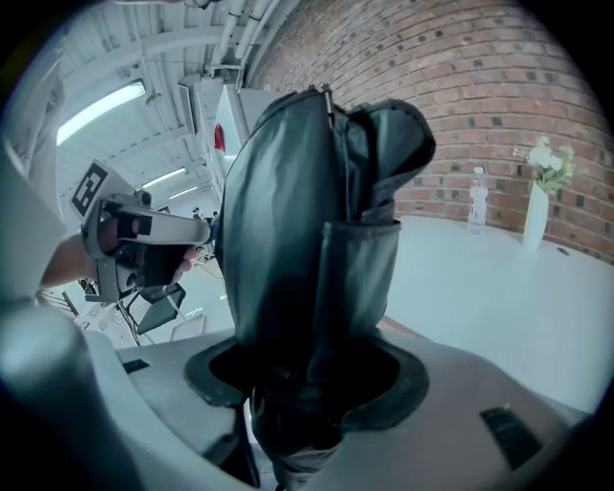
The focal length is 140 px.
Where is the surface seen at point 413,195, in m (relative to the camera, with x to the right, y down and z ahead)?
(0.513, -0.259, 0.578)

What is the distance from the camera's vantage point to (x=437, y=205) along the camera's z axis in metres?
0.502

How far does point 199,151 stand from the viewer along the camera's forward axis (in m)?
2.615

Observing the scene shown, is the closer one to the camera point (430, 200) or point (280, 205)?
point (280, 205)

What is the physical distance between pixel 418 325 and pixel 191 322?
2.032 m

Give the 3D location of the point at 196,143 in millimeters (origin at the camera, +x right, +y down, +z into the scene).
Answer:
(-2506, -2403, 2366)

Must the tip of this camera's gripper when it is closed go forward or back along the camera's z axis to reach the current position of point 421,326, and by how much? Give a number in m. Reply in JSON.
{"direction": "forward", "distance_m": 0.083}

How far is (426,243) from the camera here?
399 millimetres

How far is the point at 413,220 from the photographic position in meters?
0.587

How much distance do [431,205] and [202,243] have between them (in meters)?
0.810

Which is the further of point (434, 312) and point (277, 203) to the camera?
point (434, 312)

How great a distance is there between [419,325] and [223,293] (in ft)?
6.802

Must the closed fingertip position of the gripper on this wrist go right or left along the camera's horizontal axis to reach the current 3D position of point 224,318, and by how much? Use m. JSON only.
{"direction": "left", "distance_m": 0.843}

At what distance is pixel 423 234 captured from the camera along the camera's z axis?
0.451 meters

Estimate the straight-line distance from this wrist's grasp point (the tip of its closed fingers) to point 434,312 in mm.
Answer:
266

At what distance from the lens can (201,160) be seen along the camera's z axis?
2930 mm

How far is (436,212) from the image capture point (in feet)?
1.714

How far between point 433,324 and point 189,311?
2316 millimetres

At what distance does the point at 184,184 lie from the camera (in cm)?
356.4

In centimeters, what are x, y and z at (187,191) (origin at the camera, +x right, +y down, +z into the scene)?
(-369.9, -180.0, 357.1)

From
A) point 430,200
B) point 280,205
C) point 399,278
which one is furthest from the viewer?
point 430,200

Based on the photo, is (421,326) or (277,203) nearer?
(277,203)

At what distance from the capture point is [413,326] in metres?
0.197

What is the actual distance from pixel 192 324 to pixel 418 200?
7.379ft

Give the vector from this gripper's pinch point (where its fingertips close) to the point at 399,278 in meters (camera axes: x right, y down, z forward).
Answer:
(0.229, 0.018, 0.203)

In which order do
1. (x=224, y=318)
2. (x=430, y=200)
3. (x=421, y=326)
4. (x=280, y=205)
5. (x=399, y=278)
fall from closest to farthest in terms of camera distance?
(x=280, y=205)
(x=421, y=326)
(x=399, y=278)
(x=430, y=200)
(x=224, y=318)

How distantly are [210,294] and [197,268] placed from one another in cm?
158.0
